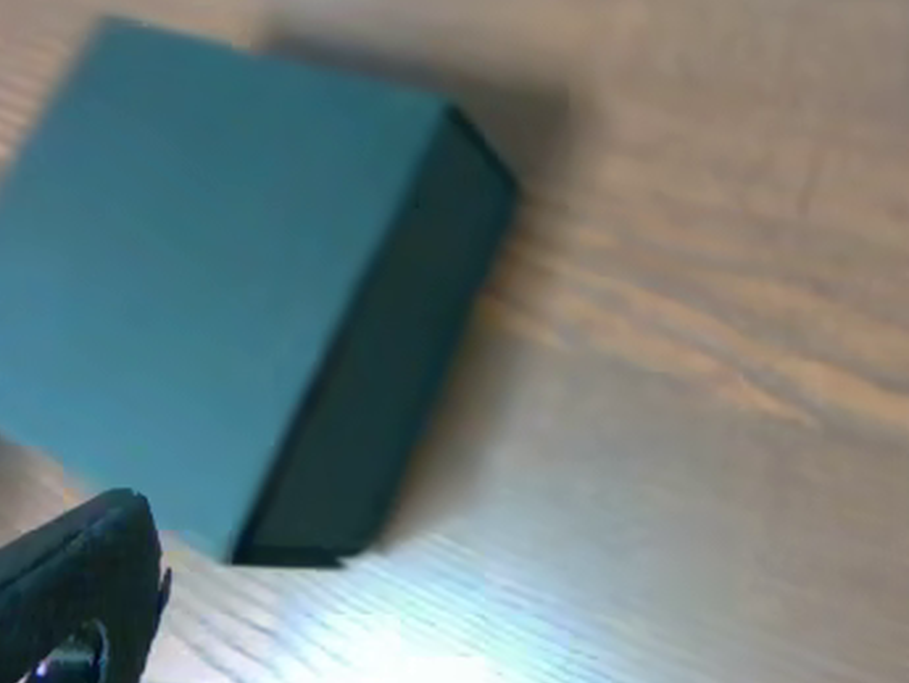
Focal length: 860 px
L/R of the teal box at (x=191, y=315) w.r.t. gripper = left
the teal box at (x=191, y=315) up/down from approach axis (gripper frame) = down 88 mm
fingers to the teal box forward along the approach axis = 208 mm
